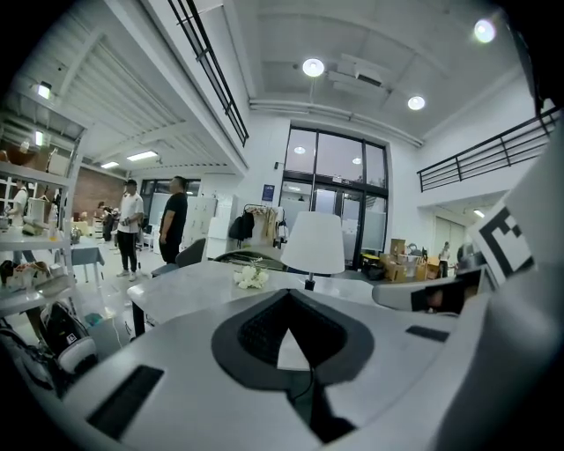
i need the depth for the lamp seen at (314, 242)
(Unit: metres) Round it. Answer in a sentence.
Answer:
Along the camera's viewing axis, the lamp seen at (314, 242) is 0.38 m out.
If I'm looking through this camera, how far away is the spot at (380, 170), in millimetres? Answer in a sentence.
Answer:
From where the picture was taken, the spot at (380, 170) is about 3782 mm away.
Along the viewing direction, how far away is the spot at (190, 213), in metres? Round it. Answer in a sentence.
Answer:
The spot at (190, 213) has a depth from the camera of 3.08 m.
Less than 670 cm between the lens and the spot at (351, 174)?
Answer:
yes
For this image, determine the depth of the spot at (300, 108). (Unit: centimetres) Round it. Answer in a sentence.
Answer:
From the lens, the spot at (300, 108) is about 327 cm away.
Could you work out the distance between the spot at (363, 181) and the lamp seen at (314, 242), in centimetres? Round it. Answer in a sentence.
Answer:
As the crow flies, the spot at (363, 181) to the lamp seen at (314, 242) is 440 cm.
